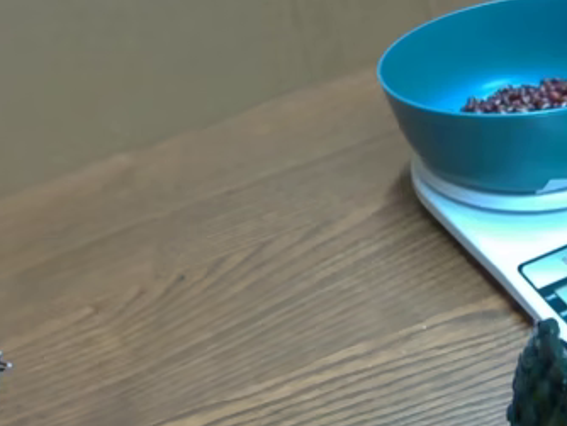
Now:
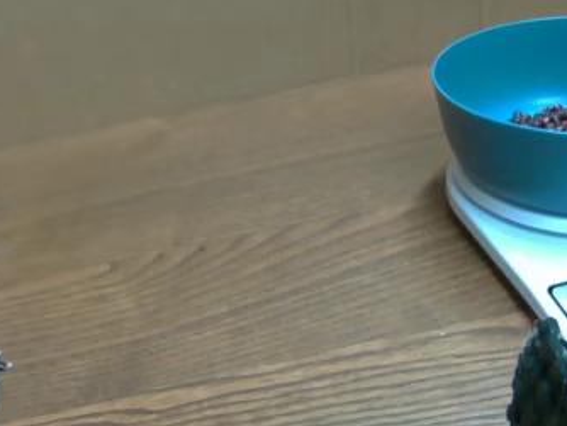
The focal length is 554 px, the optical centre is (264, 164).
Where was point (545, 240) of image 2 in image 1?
[511, 220]
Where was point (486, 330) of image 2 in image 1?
[465, 317]
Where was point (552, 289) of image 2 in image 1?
[522, 267]
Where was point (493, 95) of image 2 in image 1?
[443, 86]
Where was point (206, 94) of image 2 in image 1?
[171, 122]
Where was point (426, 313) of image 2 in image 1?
[406, 309]
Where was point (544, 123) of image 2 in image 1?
[495, 105]
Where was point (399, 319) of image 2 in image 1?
[380, 319]
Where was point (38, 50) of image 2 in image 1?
out of view
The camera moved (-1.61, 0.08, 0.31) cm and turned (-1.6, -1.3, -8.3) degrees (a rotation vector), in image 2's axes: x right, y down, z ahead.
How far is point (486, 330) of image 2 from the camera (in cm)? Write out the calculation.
In image 1: (465, 317)
Lens distortion: small
Corrected for the turn = (465, 317) rotated by (1.6, 1.3, 8.3) degrees = (454, 330)
Parallax in x = 454 - 486 = -32 px
Pixels from centre = 454 - 264 = 190 px
Depth = (focal length · move right - pixels from centre · move ahead) / parallax = (554 · (-1.61) - 190 · 0.31) / (-32) = (-891.94 - 58.9) / (-32) = -950.84 / (-32) = 29.7 cm
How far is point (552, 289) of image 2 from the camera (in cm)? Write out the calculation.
In image 1: (522, 267)
Lens distortion: small
Corrected for the turn = (522, 267) rotated by (1.6, 1.3, 8.3) degrees = (519, 289)
Parallax in x = 519 - 552 = -33 px
Pixels from centre = 519 - 264 = 255 px
Depth = (focal length · move right - pixels from centre · move ahead) / parallax = (554 · (-1.61) - 255 · 0.31) / (-33) = (-891.94 - 79.05) / (-33) = -970.99 / (-33) = 29.4 cm
